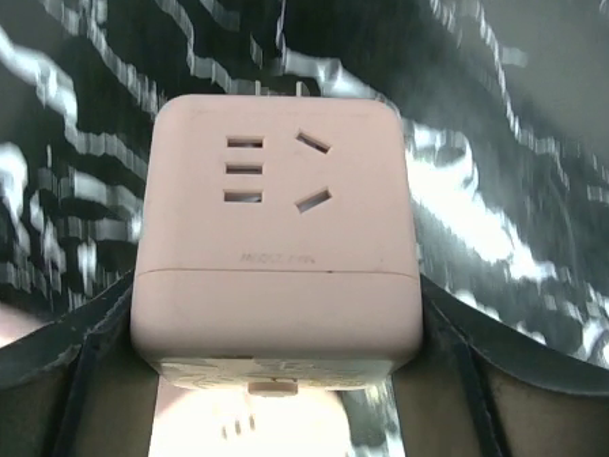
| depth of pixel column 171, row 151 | 11.1 cm |
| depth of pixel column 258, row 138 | 11.5 cm |
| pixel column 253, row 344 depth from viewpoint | 9.8 cm |
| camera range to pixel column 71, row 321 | 9.8 cm |
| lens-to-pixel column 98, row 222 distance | 25.7 cm |
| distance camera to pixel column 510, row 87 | 22.3 cm |
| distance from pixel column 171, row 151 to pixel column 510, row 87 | 16.6 cm |
